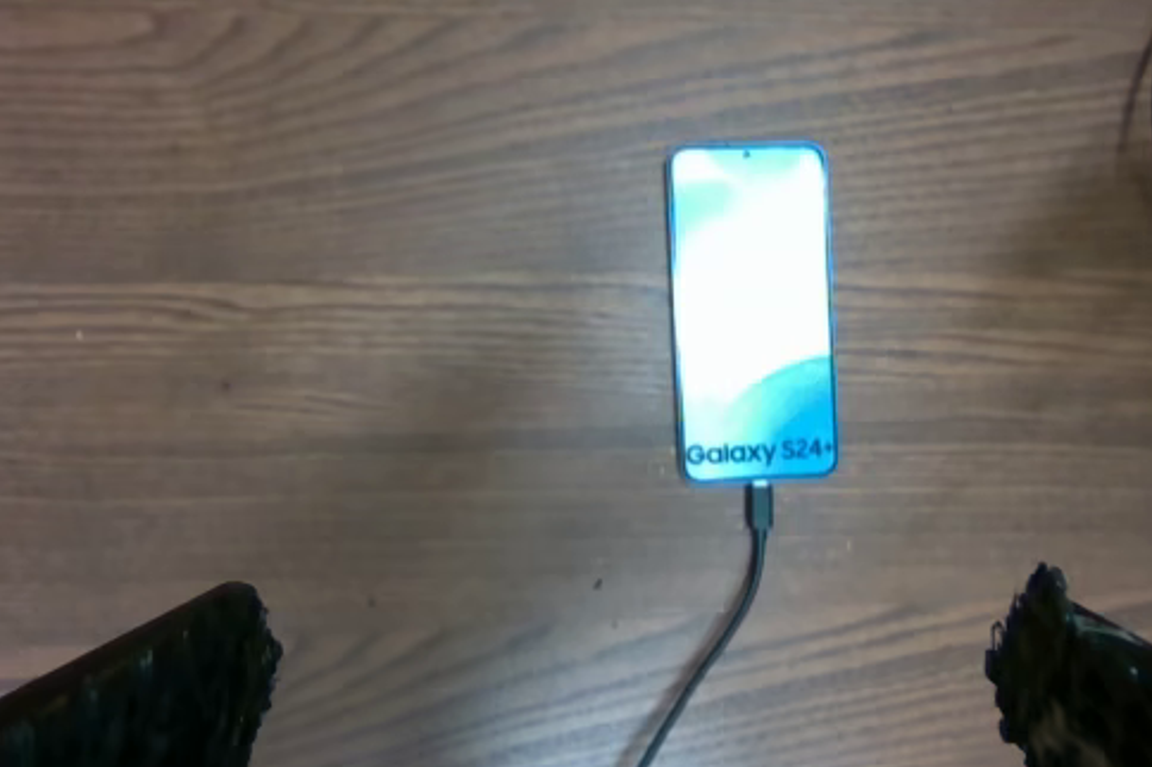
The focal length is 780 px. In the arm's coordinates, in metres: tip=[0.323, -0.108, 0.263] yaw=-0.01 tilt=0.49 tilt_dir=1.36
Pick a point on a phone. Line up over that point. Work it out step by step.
Phone: at (750, 239)
Going straight down, the gripper lands at: (583, 442)
Error right in the image ≈ 0.076 m
Error up in the image ≈ 0.097 m
Image right, in the arm's axes = (cos(yaw), sin(yaw)) = (cos(-0.01), sin(-0.01)) = (1.000, -0.010)
Image up, in the arm's axes = (-sin(yaw), cos(yaw)) = (0.010, 1.000)
Move = error right × image right + error up × image up = 0.076 × (1.000, -0.010) + 0.097 × (0.010, 1.000) = (0.077, 0.096) m
Goal = tip + move = (0.323, -0.108) + (0.077, 0.096) = (0.400, -0.012) m
Distance to move = √(0.077² + 0.096²) = 0.123 m
Lined up before moving (within 0.02 m)? 0.123 ≥ 0.02, so no
